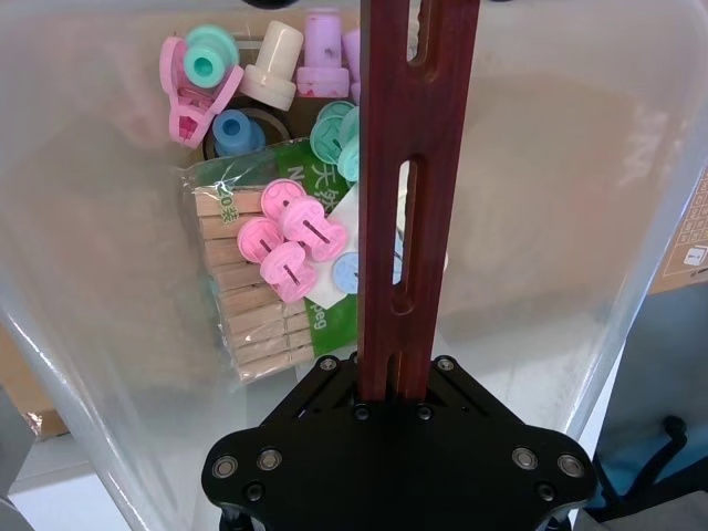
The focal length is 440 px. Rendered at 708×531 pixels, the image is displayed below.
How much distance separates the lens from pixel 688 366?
1363 mm

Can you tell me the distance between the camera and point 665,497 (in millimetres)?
1054

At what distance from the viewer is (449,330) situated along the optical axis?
370 mm

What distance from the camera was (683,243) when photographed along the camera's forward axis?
1.293 ft

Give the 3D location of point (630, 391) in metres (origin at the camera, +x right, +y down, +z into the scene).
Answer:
(0.877, 0.393, 1.355)

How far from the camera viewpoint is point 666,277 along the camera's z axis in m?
0.41

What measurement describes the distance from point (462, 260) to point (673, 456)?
1616 mm

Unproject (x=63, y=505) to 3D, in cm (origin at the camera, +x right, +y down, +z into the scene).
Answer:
(-21.2, 17.6, 31.6)

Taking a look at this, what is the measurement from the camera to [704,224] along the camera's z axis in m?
0.39

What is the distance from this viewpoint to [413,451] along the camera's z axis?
110mm

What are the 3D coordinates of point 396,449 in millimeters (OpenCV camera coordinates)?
(11, 47, 111)

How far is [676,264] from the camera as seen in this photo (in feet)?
1.33

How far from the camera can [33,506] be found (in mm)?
310
